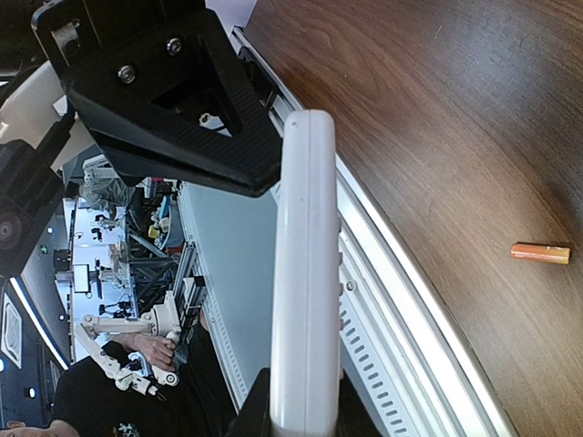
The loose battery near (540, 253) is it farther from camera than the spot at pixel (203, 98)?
yes
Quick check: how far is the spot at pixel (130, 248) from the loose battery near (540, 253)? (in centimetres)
around 368.3 centimetres
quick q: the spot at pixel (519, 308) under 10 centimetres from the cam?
no
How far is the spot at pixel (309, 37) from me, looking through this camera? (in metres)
around 0.379 metres
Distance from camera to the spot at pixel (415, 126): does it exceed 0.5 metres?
no
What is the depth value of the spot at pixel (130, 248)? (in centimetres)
around 319.5 centimetres
